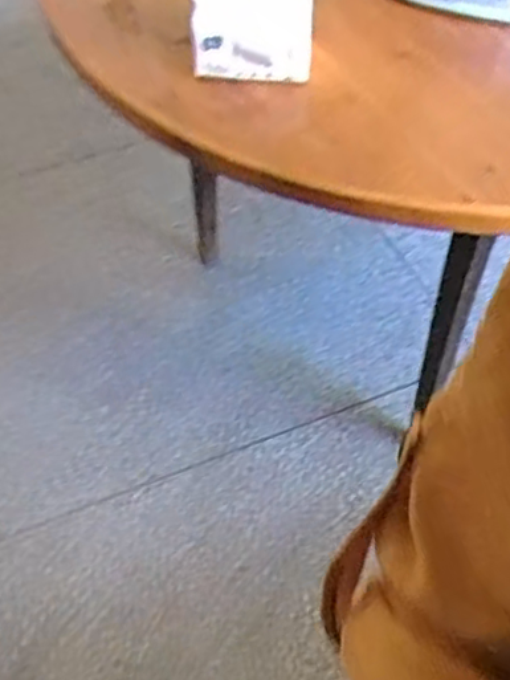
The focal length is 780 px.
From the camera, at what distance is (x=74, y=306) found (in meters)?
1.728

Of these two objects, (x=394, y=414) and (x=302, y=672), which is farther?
(x=394, y=414)

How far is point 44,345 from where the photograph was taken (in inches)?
65.90

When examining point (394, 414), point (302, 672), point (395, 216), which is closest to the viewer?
point (395, 216)

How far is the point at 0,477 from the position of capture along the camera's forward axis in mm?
1457

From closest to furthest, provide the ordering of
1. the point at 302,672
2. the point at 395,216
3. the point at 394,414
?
the point at 395,216 → the point at 302,672 → the point at 394,414

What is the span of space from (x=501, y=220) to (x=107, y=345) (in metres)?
1.000

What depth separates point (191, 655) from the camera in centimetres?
118.7

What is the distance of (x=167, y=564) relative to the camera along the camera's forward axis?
51.67 inches

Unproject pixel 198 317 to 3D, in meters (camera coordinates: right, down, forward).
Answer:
(-0.121, -0.036, 1.753)

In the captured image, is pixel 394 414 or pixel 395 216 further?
pixel 394 414

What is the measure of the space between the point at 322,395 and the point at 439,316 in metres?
0.375

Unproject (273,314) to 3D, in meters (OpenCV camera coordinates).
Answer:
(0.042, -0.043, 1.768)

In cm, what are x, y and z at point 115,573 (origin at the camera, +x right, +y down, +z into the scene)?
(-24.2, 39.9, 130.1)

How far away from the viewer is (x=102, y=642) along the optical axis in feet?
3.972

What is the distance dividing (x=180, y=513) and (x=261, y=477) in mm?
165

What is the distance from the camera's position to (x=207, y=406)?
159.3 cm

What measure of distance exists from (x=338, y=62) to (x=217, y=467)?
0.715 metres

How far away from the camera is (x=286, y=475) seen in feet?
4.723

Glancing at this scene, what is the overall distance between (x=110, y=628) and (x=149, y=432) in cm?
42.7

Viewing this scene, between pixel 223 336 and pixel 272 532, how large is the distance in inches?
20.05

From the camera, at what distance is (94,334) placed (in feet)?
5.660
